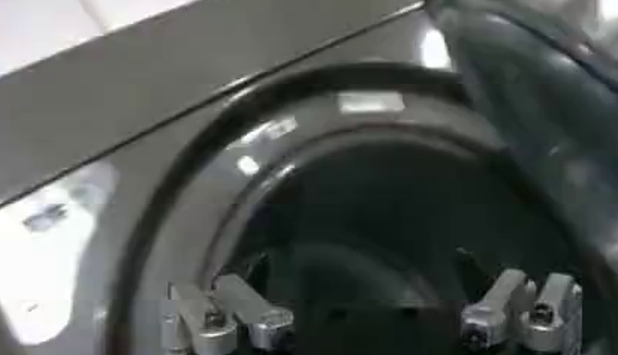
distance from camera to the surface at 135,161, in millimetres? 510 millimetres
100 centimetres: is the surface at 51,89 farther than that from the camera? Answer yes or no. no
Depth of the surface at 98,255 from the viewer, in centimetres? 46.8 centimetres
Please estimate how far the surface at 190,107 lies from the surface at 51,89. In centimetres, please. 14.4 centimetres
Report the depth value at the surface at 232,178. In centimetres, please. 52.6 centimetres
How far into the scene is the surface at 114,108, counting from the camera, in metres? 0.534 metres
